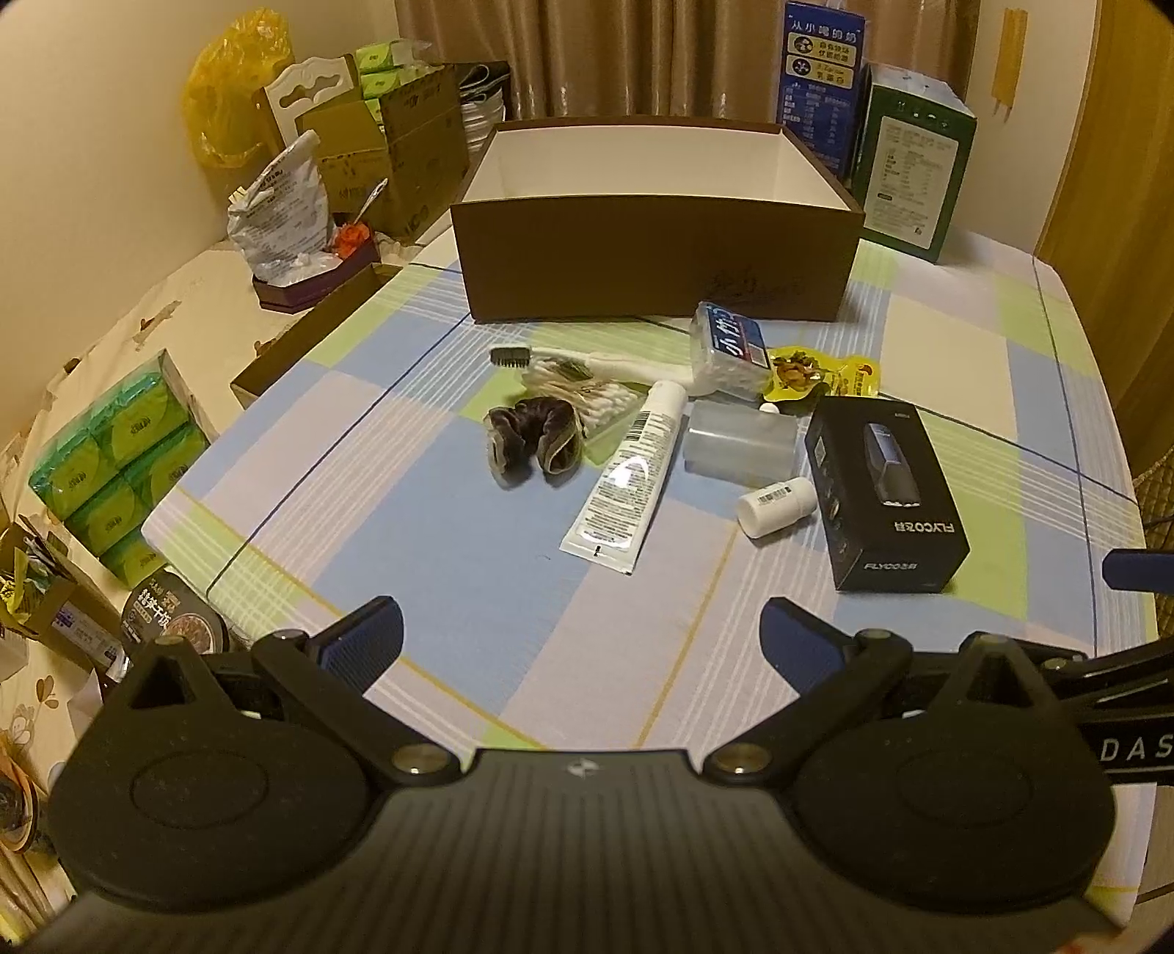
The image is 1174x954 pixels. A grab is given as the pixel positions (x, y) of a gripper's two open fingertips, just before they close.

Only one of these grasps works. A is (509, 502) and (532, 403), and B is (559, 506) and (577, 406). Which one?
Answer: A

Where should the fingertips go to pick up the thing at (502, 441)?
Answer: [[480, 478], [580, 418]]

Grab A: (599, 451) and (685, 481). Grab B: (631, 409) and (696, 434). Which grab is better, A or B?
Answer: A

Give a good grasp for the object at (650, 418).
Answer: [[602, 452], [682, 482]]

